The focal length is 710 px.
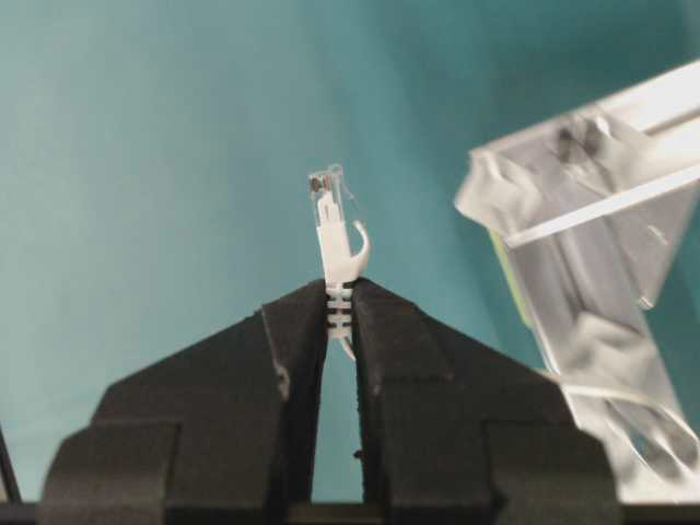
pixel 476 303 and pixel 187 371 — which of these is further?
pixel 476 303

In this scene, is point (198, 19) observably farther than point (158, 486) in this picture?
Yes

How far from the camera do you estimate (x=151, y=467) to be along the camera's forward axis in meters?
0.071

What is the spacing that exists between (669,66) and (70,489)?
0.223 m

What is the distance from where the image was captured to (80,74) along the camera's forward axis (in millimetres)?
266

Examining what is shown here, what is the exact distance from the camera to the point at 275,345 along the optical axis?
0.103m

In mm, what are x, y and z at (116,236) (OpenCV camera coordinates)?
(-84, -13, 261)

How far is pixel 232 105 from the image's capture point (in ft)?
0.834

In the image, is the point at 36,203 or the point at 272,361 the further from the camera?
the point at 36,203

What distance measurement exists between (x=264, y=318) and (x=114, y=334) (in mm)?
160

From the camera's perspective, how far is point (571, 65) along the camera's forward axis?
0.765 ft

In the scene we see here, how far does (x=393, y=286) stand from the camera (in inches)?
9.46

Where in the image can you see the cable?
(337, 244)

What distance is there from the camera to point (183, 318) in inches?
10.01

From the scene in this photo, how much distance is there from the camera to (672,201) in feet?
0.663

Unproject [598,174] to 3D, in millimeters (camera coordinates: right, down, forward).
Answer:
(70, -27, 197)

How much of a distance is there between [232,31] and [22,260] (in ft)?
0.383

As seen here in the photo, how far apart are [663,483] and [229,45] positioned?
0.198m
